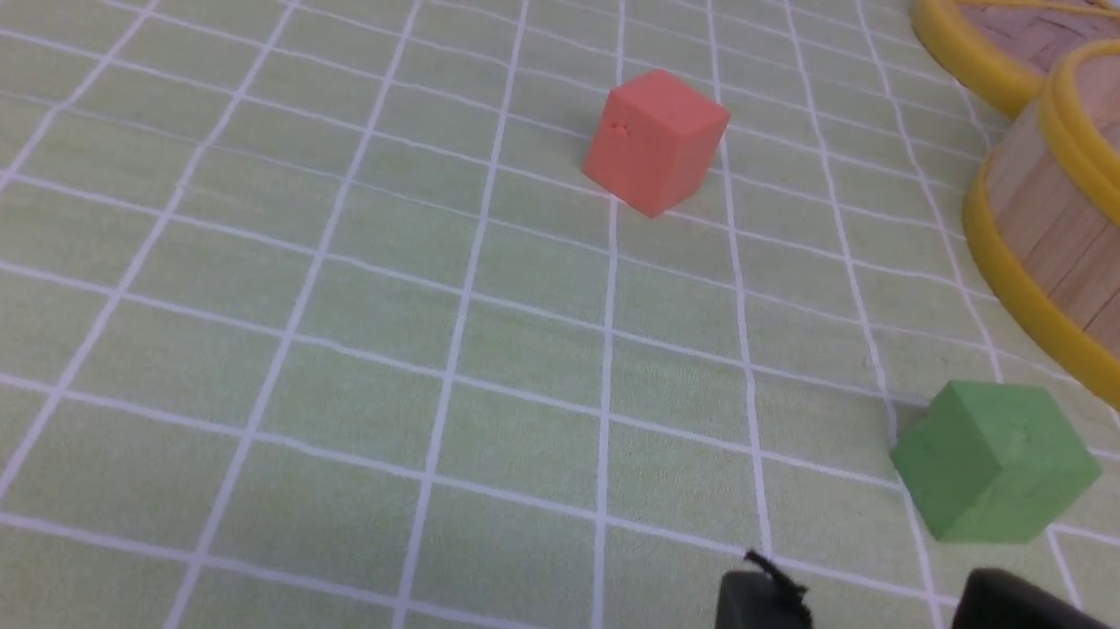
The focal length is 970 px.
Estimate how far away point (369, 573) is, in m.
0.23
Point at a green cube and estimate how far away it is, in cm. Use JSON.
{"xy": [996, 462], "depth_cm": 26.8}
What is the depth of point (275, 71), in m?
0.38
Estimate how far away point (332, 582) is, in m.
0.23
